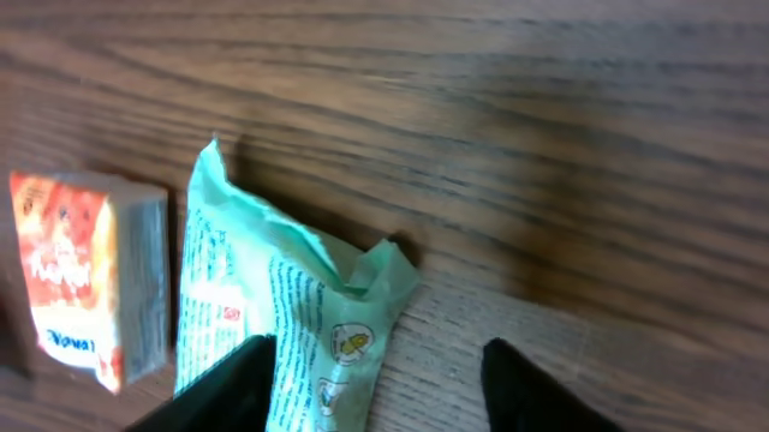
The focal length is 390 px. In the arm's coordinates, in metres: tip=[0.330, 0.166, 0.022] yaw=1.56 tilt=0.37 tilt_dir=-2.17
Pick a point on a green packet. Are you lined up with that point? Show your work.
Green packet: at (288, 312)
Spot straight below the gripper: (389, 342)
Gap right in the picture ≈ -0.024 m
Gap up in the picture ≈ 0.009 m
Picture right, in the arm's axes = (cos(yaw), sin(yaw)) = (cos(1.56), sin(1.56)) = (0.011, 1.000)
Picture up, in the arm's axes = (-sin(yaw), cos(yaw)) = (-1.000, 0.011)
Move = gap right × picture right + gap up × picture up = -0.024 × (0.011, 1.000) + 0.009 × (-1.000, 0.011) = (-0.009, -0.024) m
Goal = tip + move = (0.330, 0.166) + (-0.009, -0.024) = (0.321, 0.142) m
Length of the move = √((-0.009)² + (-0.024)²) = 0.026 m
Lined up (within 0.02 m)? 0.026 ≥ 0.02, so no
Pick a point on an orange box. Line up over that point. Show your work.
Orange box: at (84, 276)
Spot straight below the gripper: (389, 342)
Gap right in the picture ≈ -0.110 m
Gap up in the picture ≈ 0.004 m
Picture right, in the arm's axes = (cos(yaw), sin(yaw)) = (cos(1.56), sin(1.56)) = (0.011, 1.000)
Picture up, in the arm's axes = (-sin(yaw), cos(yaw)) = (-1.000, 0.011)
Move = gap right × picture right + gap up × picture up = -0.110 × (0.011, 1.000) + 0.004 × (-1.000, 0.011) = (-0.005, -0.110) m
Goal = tip + move = (0.330, 0.166) + (-0.005, -0.110) = (0.325, 0.056) m
Length of the move = √((-0.005)² + (-0.110)²) = 0.110 m
Lined up to begin with (within 0.02 m)? 0.110 ≥ 0.02, so no
